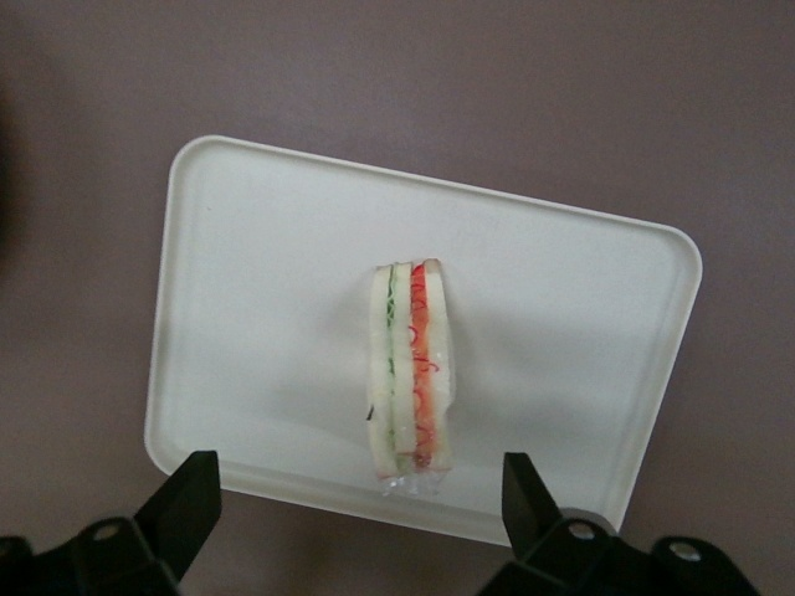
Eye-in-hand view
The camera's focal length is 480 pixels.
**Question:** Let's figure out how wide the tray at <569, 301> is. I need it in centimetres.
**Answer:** 27.1 centimetres

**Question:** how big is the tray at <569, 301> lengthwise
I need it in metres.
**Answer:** 0.387 metres

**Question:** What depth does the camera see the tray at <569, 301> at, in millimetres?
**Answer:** 351 millimetres

